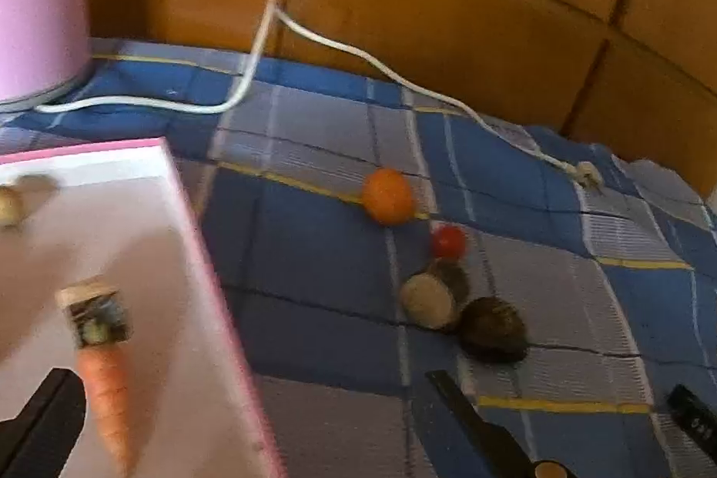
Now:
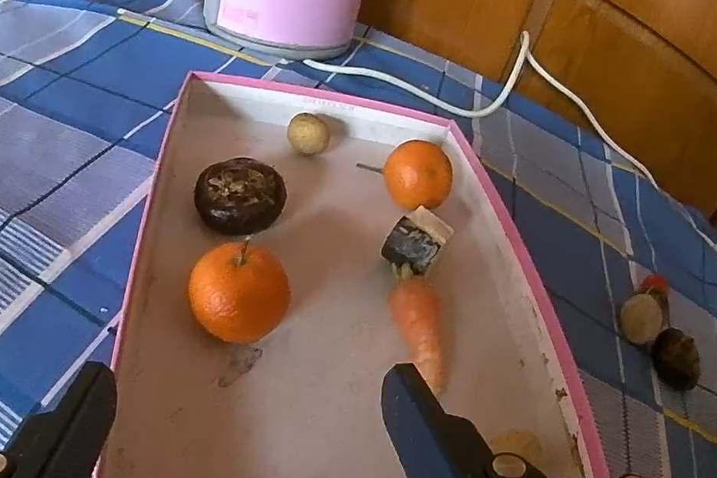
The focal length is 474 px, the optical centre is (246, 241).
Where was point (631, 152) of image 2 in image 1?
[440, 87]
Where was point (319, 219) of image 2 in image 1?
[11, 299]
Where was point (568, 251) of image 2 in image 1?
[333, 239]
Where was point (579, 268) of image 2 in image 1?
[347, 256]
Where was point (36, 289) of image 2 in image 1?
out of view
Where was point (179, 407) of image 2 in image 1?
out of view
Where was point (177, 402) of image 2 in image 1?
out of view
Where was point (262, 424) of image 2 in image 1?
out of view
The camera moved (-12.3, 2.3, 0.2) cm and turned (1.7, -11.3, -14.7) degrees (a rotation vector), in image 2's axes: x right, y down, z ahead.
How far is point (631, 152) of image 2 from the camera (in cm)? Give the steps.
Match in image 1: (440, 87)
Lens distortion: too large to triangulate
Depth ≈ 44.7 cm
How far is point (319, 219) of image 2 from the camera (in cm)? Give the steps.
Match in image 1: (11, 299)
Lens distortion: too large to triangulate
Depth ≈ 25.1 cm
